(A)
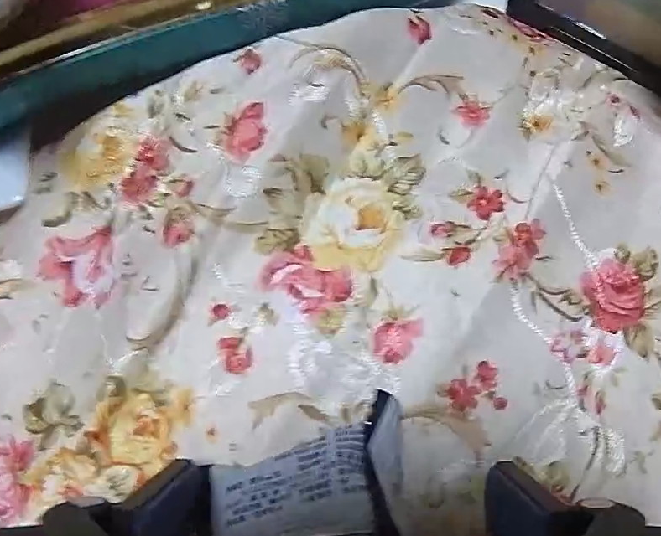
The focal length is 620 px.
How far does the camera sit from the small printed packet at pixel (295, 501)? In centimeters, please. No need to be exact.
12 cm.
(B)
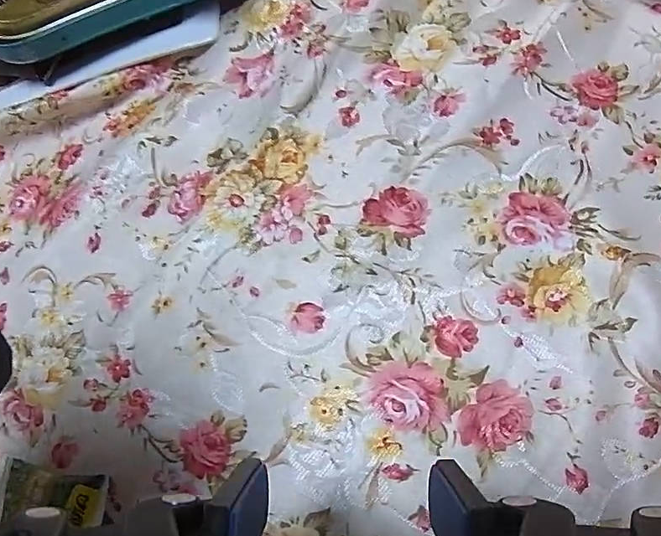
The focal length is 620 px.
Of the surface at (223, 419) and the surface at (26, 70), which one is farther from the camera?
The surface at (26, 70).
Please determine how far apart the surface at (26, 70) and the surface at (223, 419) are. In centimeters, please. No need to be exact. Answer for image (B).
23 cm.
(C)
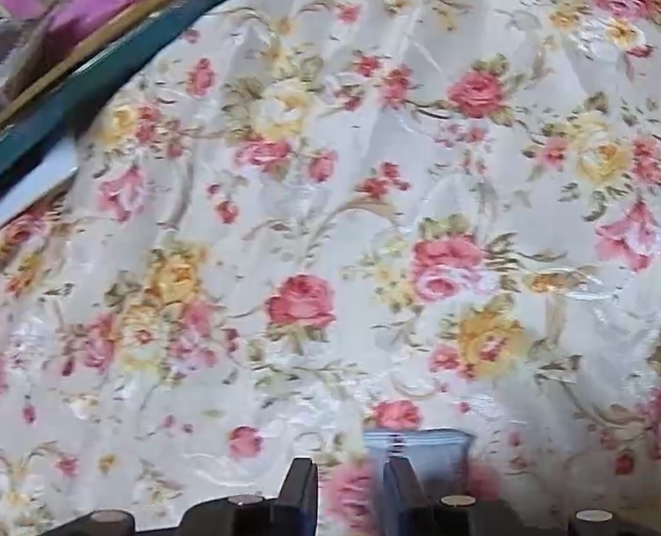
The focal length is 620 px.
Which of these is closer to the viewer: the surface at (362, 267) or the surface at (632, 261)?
The surface at (632, 261).
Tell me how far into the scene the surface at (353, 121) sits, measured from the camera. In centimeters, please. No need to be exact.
24 cm.
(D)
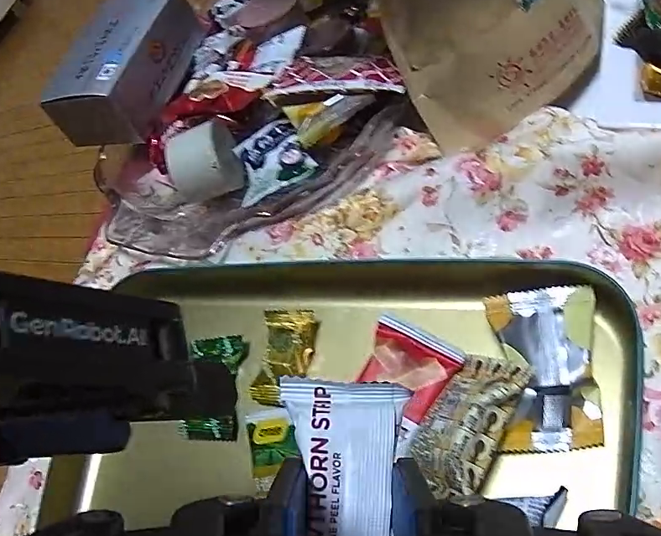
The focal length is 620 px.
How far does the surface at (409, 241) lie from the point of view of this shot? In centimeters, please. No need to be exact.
32 cm.
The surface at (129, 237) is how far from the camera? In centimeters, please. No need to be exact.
38 cm.
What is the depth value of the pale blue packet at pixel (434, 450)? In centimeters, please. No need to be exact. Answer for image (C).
20 cm.
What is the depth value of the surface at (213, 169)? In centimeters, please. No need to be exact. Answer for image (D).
36 cm.
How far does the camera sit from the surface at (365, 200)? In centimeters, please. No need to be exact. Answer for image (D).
33 cm.
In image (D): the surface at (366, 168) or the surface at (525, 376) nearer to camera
The surface at (525, 376).
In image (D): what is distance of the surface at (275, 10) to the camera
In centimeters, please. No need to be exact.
42 cm.
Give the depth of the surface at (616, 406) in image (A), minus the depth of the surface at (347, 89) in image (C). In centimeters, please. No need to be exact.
-9 cm.
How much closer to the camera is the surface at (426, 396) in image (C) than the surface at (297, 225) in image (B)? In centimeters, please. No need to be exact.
5 cm.
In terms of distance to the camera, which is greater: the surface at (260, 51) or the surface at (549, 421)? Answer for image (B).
The surface at (260, 51).
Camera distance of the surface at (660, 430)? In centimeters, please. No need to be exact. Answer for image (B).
19 cm.
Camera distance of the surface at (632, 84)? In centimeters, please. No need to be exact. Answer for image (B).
25 cm.
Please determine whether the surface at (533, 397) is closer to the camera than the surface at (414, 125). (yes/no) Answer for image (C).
Yes.
